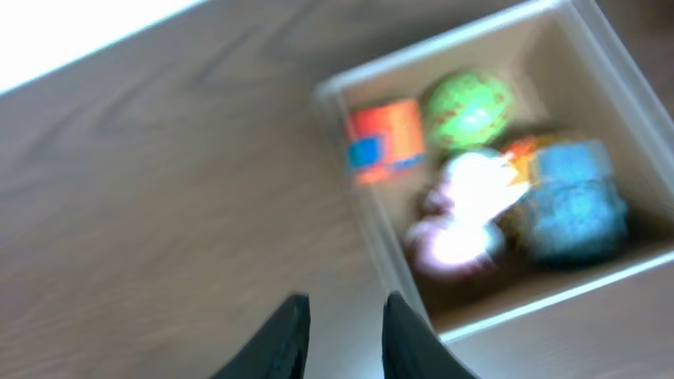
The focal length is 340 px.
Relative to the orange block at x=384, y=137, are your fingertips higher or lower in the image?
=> Lower
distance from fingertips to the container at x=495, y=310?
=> 17.3 centimetres
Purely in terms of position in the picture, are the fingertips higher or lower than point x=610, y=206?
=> Lower
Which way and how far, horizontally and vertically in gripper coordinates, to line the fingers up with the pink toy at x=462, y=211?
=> Right 9.9 centimetres, down 6.3 centimetres
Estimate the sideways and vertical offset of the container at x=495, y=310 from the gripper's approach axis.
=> Right 10.4 centimetres, down 9.9 centimetres
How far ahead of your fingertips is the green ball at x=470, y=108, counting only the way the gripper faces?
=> 19.8 centimetres
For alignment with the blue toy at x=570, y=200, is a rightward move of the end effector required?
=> Yes
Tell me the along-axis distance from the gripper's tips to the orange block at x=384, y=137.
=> 19.8 centimetres
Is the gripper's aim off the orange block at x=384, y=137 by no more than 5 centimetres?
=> Yes
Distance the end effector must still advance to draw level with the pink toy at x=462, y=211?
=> 16.7 centimetres
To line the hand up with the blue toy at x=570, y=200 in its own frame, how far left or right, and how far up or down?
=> Right 16.0 centimetres, down 3.7 centimetres
